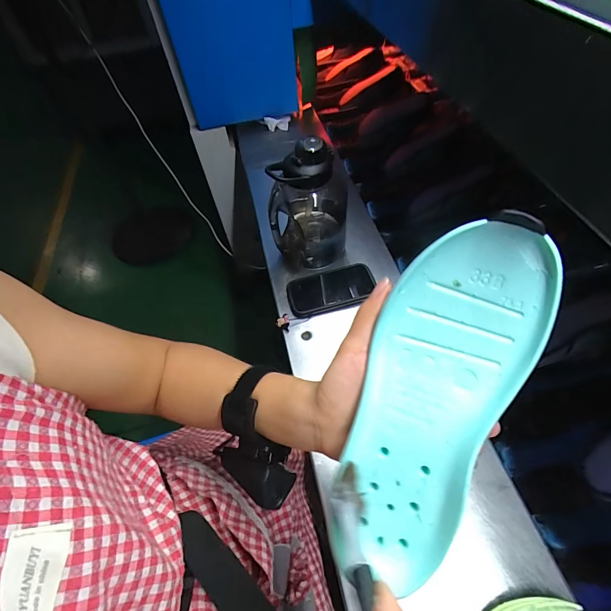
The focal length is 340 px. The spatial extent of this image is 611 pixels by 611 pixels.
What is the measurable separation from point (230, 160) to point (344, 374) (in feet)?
3.51

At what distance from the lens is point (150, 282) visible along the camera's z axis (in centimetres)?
189.0

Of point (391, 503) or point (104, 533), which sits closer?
point (104, 533)

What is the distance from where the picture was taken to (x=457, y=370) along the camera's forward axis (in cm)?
21.1

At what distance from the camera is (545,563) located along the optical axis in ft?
1.25

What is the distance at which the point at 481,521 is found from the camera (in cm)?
41.3

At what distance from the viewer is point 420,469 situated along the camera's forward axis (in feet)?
0.69

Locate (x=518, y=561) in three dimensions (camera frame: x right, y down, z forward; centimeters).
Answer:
(23.9, 28.6, 38.6)

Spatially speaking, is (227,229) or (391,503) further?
(227,229)

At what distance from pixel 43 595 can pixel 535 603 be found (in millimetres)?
425

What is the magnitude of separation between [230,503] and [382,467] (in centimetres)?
18.8

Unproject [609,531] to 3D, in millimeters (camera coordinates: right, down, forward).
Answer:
(380, 282, 431)

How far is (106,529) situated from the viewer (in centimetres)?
18.7

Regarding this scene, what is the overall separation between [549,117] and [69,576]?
946mm

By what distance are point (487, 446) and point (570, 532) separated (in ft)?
0.48

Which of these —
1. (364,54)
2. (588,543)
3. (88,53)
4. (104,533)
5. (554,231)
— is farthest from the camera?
(88,53)

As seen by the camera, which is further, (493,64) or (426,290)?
(493,64)

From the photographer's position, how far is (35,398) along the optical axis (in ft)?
0.64

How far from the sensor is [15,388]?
18.4 cm

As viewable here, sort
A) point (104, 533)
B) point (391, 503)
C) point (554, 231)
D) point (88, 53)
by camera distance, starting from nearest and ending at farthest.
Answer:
point (104, 533) < point (391, 503) < point (554, 231) < point (88, 53)

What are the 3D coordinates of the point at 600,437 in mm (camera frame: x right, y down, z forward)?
(408, 183, 476)

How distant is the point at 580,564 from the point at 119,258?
6.679ft

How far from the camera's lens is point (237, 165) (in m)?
1.12
